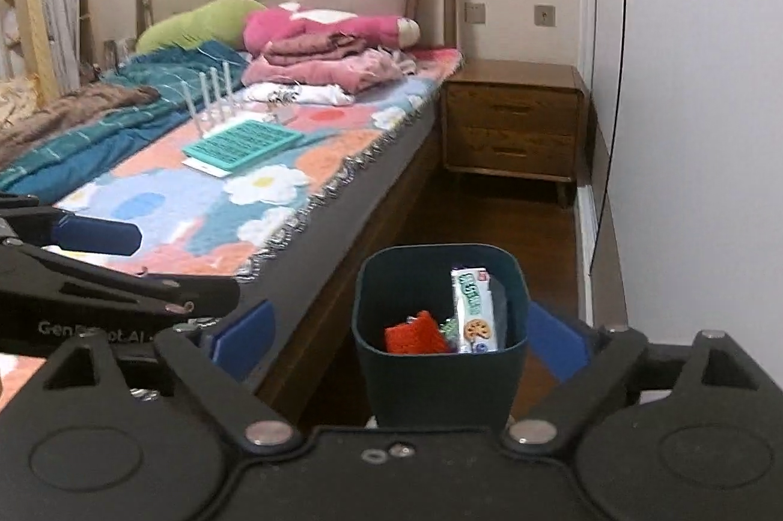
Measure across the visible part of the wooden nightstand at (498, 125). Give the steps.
Actual size ~ 49.5 cm
Edges: (443, 117), (582, 139)
Size in pixels = sqrt((582 - 443)**2 + (139 - 117)**2) = 141 px
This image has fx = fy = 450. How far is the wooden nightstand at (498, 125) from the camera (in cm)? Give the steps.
Distance from the camera = focal length * actual size / size in pixels = 450 * 49.5 / 141 = 158.0 cm
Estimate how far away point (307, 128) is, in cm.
104.1
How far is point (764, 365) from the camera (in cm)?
21.3
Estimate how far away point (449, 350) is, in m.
0.61
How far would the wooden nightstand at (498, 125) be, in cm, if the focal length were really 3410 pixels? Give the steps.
Distance from the camera = focal length * actual size / size in pixels = 3410 * 49.5 / 141 = 1197.1 cm
